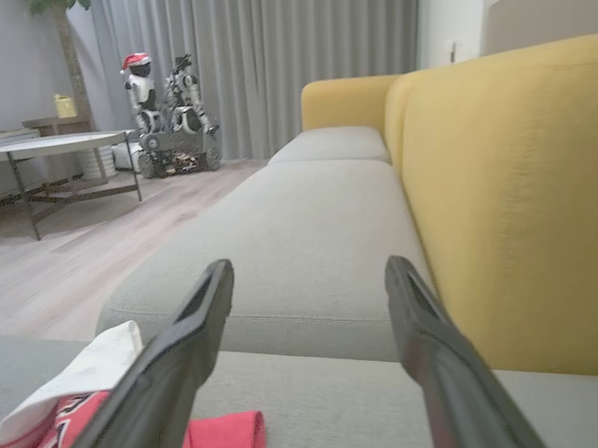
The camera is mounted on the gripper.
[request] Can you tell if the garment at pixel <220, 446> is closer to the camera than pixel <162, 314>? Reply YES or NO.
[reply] YES
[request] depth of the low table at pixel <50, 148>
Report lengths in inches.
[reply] 75
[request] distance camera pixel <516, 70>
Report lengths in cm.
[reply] 45
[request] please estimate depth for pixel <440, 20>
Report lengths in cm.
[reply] 231
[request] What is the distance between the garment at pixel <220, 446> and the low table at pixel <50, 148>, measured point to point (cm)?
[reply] 207
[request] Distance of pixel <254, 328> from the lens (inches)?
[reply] 21
